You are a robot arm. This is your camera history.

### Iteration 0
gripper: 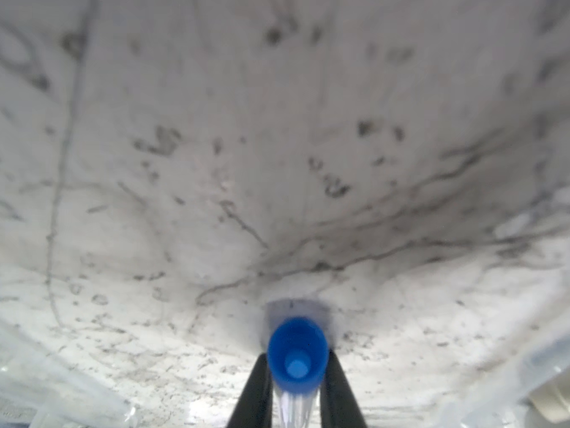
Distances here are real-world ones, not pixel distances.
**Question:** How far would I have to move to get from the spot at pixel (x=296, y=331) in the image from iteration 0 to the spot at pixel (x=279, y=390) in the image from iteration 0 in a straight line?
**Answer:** 2 centimeters

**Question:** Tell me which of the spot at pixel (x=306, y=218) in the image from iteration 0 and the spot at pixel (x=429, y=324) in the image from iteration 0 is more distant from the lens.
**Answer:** the spot at pixel (x=429, y=324) in the image from iteration 0


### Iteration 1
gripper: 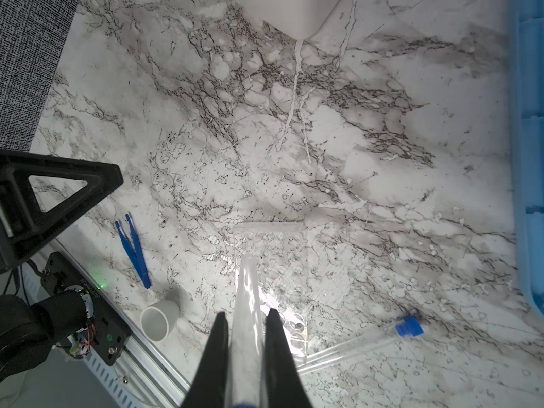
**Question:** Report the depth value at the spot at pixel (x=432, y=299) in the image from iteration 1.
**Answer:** 25 centimeters

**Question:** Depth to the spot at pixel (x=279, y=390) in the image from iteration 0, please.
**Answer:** 9 centimeters


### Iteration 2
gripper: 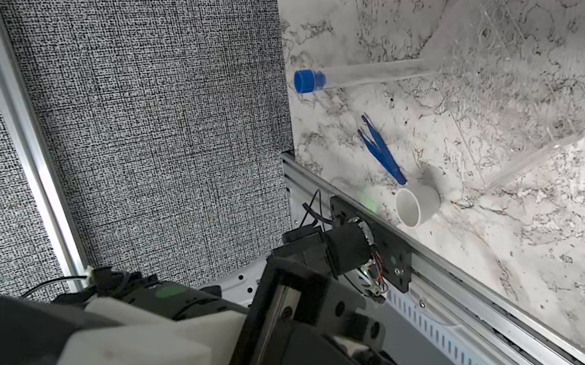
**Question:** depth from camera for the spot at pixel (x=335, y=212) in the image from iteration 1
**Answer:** 26 centimeters

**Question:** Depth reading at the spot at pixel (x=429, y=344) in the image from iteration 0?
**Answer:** 8 centimeters


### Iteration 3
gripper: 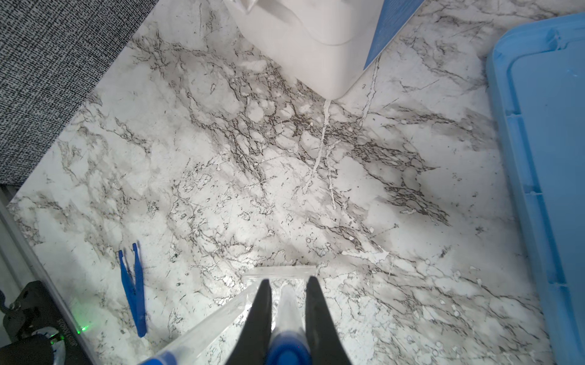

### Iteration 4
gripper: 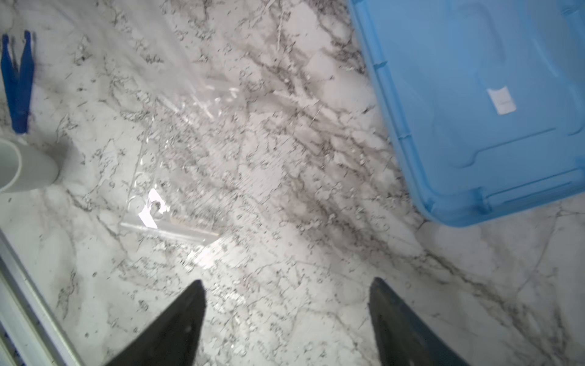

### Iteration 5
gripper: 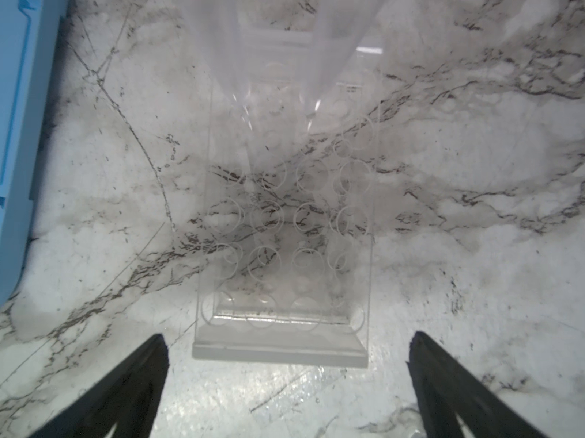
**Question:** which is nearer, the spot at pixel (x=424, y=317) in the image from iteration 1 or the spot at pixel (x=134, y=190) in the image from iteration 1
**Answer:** the spot at pixel (x=424, y=317) in the image from iteration 1

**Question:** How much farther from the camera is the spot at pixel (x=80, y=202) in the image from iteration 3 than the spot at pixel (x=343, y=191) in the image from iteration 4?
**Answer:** 12 centimeters

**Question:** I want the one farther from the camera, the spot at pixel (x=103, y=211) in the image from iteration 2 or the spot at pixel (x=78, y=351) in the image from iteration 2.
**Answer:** the spot at pixel (x=103, y=211) in the image from iteration 2

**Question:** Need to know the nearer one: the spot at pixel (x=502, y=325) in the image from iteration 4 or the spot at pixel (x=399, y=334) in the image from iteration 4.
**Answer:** the spot at pixel (x=399, y=334) in the image from iteration 4

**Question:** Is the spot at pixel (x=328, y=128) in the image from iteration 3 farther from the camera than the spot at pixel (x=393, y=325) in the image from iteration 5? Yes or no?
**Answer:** yes

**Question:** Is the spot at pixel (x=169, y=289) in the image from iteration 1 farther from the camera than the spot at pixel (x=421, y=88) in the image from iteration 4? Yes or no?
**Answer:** yes

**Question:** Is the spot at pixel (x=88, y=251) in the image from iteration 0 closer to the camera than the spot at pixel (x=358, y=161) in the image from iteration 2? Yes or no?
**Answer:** yes

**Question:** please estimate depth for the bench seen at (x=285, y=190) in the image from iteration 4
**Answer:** 20 centimeters

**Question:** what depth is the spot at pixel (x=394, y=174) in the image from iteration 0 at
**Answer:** 4 centimeters

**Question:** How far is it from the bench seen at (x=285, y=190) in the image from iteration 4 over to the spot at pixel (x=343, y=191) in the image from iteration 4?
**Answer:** 6 centimeters

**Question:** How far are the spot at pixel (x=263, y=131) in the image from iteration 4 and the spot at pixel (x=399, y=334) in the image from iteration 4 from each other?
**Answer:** 18 centimeters

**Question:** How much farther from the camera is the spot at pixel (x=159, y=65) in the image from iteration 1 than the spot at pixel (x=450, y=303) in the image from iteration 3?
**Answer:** 10 centimeters

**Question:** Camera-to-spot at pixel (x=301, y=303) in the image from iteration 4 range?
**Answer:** 19 centimeters

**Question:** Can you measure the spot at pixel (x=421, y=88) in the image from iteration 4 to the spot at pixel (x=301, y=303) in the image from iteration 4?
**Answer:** 23 centimeters

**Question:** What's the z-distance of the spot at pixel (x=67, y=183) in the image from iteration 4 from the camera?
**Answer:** 21 centimeters

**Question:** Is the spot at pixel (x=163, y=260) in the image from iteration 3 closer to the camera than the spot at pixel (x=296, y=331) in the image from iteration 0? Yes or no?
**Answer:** no

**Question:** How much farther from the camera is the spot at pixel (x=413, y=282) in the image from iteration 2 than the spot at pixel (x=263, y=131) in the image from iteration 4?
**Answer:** 29 centimeters

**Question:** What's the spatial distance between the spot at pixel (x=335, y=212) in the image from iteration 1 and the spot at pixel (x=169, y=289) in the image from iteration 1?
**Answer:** 25 centimeters

